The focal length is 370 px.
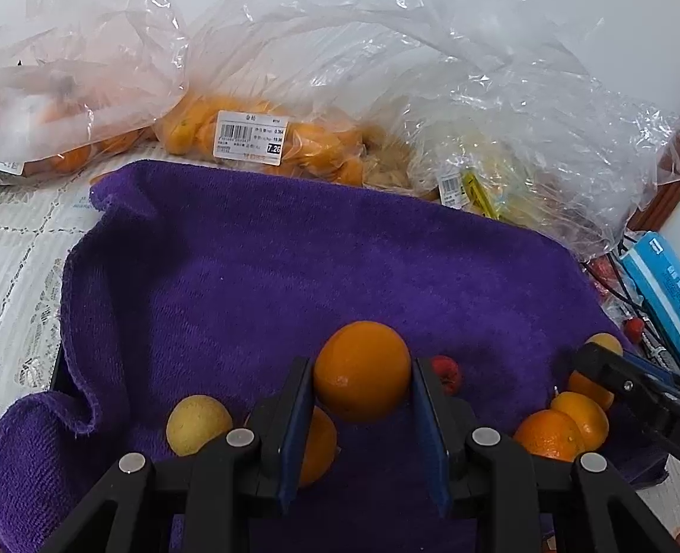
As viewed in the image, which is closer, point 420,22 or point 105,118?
point 420,22

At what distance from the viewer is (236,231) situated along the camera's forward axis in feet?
0.67

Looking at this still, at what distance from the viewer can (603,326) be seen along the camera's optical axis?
0.22 m

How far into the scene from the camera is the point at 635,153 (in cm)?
13.4

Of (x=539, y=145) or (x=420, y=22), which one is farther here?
(x=539, y=145)

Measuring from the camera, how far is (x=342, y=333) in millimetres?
114

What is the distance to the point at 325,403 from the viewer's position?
0.11 metres

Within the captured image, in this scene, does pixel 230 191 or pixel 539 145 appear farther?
pixel 539 145

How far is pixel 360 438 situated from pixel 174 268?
0.411 feet

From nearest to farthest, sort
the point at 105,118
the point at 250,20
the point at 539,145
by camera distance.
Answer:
the point at 250,20, the point at 105,118, the point at 539,145

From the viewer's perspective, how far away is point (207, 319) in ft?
0.55

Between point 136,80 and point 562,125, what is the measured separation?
25.1 cm

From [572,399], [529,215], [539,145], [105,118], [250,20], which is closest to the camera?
[250,20]

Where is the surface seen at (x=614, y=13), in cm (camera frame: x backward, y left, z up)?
(-22.9, -29.2, 28.8)

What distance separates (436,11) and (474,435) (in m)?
0.13

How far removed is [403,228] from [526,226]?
0.12 m

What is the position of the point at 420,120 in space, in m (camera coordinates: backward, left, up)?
(-0.236, -0.056, 0.111)

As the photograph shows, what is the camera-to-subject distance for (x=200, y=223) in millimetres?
195

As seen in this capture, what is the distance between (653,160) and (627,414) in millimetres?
167

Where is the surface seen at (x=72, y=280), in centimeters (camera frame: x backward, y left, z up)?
(-11.2, 10.2, -0.2)

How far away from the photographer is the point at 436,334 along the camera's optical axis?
20.2cm

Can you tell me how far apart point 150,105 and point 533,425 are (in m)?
0.24

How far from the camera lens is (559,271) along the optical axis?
0.872 feet
